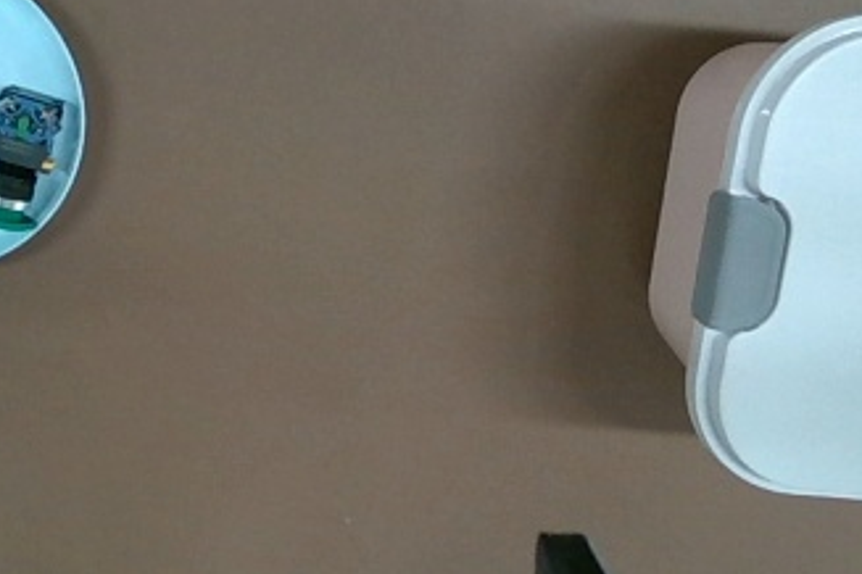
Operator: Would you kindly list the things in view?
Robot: Lidded container, plate with electronic parts, black object, brown surface.
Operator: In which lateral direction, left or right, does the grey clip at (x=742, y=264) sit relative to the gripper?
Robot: Right, I think.
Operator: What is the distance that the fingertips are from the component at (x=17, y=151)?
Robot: Approximately 0.445 m.
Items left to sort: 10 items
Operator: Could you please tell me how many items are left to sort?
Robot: There are 10 items left to sort.
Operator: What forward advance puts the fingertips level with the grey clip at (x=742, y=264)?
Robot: 0.313 m forward.
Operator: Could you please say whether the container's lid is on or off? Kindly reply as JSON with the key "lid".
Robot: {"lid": "on"}
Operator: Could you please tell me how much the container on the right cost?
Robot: Can't tell from the photo.
